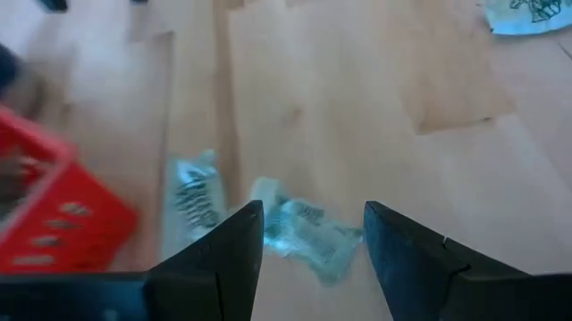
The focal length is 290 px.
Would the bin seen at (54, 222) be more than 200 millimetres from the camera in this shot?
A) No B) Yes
A) No
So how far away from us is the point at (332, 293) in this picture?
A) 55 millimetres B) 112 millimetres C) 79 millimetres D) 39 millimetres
B) 112 millimetres
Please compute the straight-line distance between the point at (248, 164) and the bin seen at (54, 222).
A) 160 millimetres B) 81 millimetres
B) 81 millimetres
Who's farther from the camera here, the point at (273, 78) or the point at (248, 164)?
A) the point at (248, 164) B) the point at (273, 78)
B) the point at (273, 78)
